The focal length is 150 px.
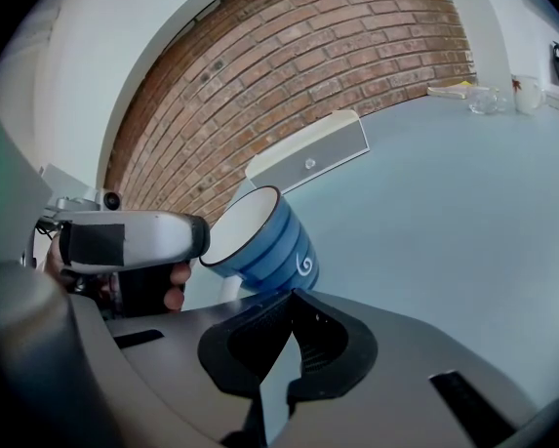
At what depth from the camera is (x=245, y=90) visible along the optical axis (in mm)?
414

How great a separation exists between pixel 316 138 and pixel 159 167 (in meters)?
0.854

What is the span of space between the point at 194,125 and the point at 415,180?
74.6 centimetres

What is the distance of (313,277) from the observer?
130 mm

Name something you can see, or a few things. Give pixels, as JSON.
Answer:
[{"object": "brick wall", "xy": [296, 77]}, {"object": "cup", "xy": [266, 238]}]

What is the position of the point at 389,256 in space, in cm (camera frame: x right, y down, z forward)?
(9.7, 3.0, 10.9)

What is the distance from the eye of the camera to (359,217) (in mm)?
158

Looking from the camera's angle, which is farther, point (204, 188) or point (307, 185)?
point (204, 188)

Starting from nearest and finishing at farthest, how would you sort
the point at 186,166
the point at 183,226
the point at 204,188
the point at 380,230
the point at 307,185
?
the point at 183,226 < the point at 380,230 < the point at 307,185 < the point at 186,166 < the point at 204,188

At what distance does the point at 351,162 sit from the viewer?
0.799 feet

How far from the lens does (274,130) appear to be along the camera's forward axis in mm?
506

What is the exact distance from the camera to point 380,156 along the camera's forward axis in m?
0.206

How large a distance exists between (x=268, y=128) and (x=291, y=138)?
0.834 ft

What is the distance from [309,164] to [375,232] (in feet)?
0.582

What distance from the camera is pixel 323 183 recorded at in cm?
25.1

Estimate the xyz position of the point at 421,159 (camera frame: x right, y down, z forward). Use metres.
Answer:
(0.205, -0.093, 0.146)

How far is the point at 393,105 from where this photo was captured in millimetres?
352

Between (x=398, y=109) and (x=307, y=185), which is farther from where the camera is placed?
(x=398, y=109)
